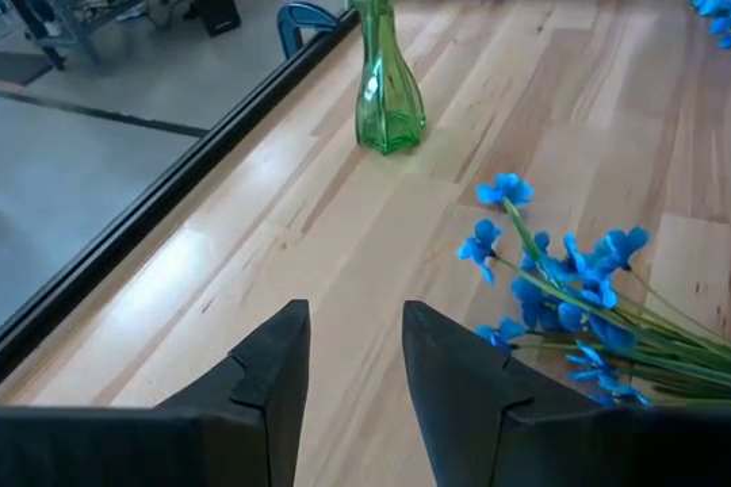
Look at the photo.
aligned with the green vase within 4.2 cm? True or false?
False.

In the approach direction, what's the distance between the fingertips and the blue flower at (512, 188)? No need to be exact.
Approx. 21 cm.

Where does the blue flower at (512, 188) sit, left or right, with respect to the gripper?
Right.

How much more must the gripper move forward for its fingers to be level with the green vase? No need to be exact.
Approx. 30 cm.

